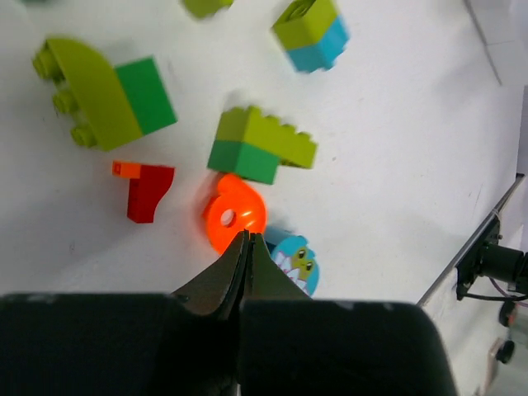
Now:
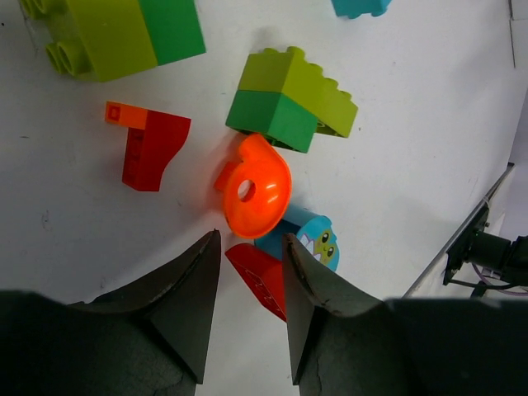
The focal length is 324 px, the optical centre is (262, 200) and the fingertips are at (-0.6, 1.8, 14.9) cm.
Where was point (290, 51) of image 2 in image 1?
[249, 109]
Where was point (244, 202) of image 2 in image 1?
[228, 227]
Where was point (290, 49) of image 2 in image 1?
[250, 108]
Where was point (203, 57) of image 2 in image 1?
[181, 122]
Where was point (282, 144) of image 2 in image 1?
[252, 179]
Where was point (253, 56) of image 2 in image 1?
[224, 114]
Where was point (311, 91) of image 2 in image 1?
[270, 137]
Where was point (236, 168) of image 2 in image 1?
[215, 201]
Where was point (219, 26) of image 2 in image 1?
[195, 96]
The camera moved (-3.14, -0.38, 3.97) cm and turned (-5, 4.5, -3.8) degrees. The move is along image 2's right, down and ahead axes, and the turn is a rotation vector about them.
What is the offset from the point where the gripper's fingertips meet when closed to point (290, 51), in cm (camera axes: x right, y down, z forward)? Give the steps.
Same point in image 1: (249, 109)
Lens distortion: small
Corrected for the turn = (249, 109) rotated by (5, -4.5, 3.8) degrees = (230, 75)
Shift in x = 230 - 290 = -60 px
Pixels from centre = 230 - 262 = -32 px
Depth = (focal length * move right - pixels from centre * move ahead) / shift = (324 * (-3.14) - (-32) * 3.97) / (-60) = (-1017.36 - (-127.04)) / (-60) = -890.32 / (-60) = 14.8 cm
Right of the camera = (x - centre x) * depth / focal length = (290 - 262) * 14.8 / 324 = 1.3 cm
Down from the camera = (y - centre y) * depth / focal length = (51 - 200) * 14.8 / 324 = -6.8 cm
Offset = (right, down, depth) - fingertips = (1.3, -6.8, 14.8) - (-0.6, 1.8, 14.9) = (1.9, -8.6, -0.1) cm
Would closing now pinch that exact spot? no
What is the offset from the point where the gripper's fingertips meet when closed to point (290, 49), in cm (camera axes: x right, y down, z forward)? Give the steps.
Same point in image 1: (250, 108)
Lens distortion: small
Corrected for the turn = (250, 108) rotated by (5, -4.5, 3.8) degrees = (231, 75)
Shift in x = 231 - 290 = -59 px
Pixels from centre = 231 - 262 = -31 px
Depth = (focal length * move right - pixels from centre * move ahead) / shift = (324 * (-3.14) - (-31) * 3.97) / (-59) = (-1017.36 - (-123.07)) / (-59) = -894.29 / (-59) = 15.2 cm
Right of the camera = (x - centre x) * depth / focal length = (290 - 262) * 15.2 / 324 = 1.3 cm
Down from the camera = (y - centre y) * depth / focal length = (49 - 200) * 15.2 / 324 = -7.1 cm
Offset = (right, down, depth) - fingertips = (1.3, -7.1, 15.2) - (-0.6, 1.8, 14.9) = (1.9, -8.9, 0.3) cm
Would closing now pinch that exact spot? no
